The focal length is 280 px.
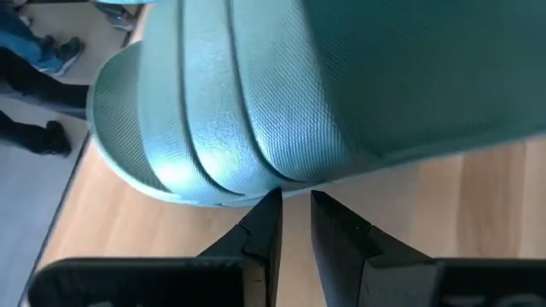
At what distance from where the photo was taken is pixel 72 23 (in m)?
1.668

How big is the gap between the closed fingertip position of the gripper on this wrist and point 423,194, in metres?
0.186

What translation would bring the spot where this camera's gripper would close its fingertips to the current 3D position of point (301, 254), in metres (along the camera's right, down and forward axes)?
(0.016, 0.076, 0.156)

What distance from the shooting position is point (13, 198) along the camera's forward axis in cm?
151.5

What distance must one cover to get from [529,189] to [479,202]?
0.122ft

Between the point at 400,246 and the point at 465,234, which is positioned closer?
the point at 400,246

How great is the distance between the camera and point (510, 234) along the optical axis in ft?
0.720

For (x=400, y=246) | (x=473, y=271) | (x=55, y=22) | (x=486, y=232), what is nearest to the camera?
(x=473, y=271)

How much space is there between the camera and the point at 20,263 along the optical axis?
1.372 metres

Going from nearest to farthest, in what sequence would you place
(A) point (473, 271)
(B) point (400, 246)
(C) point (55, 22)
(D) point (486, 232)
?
(A) point (473, 271) → (B) point (400, 246) → (D) point (486, 232) → (C) point (55, 22)

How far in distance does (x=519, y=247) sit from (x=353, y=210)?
5.05 inches

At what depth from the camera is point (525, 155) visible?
9.06 inches

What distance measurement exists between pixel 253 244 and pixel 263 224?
0.011m

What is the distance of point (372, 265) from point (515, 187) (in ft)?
0.816

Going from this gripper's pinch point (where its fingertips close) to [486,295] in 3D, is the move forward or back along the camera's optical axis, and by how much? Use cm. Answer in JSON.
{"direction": "back", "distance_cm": 7.3}

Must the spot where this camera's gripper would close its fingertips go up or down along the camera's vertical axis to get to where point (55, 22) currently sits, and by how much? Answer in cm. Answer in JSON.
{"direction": "up", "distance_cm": 85.6}

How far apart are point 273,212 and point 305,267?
7.94 inches

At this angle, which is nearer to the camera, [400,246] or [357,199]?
[400,246]

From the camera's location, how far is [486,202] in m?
0.230

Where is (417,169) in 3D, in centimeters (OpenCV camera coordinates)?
(13.2, 1.2, 25.4)

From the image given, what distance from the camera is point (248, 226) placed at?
73mm

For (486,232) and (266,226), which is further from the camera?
(486,232)

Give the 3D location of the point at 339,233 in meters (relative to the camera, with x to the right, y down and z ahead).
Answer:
(0.017, 0.020, 0.072)

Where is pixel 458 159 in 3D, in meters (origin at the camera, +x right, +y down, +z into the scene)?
(0.164, 0.004, 0.245)

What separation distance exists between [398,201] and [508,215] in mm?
83

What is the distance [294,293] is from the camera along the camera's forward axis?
0.257 metres

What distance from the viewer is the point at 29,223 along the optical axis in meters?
1.429
